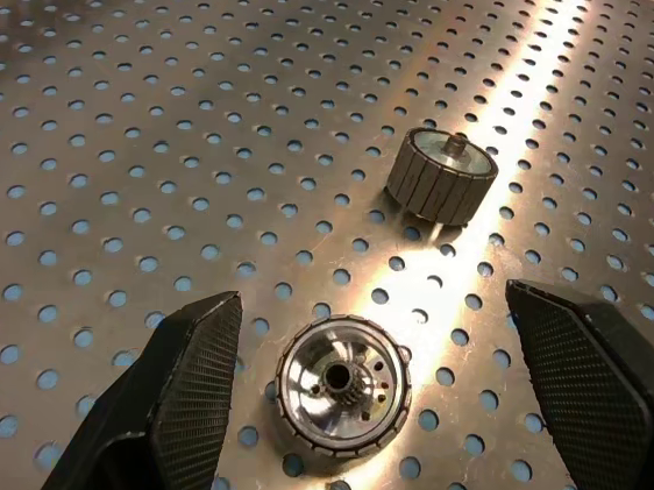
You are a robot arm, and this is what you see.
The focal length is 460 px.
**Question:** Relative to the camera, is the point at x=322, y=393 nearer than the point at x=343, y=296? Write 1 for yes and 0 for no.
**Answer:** 1

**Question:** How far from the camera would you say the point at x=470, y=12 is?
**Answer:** It's about 25.9 centimetres away.

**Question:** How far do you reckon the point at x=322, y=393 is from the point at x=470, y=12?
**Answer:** Somewhere around 23.6 centimetres.

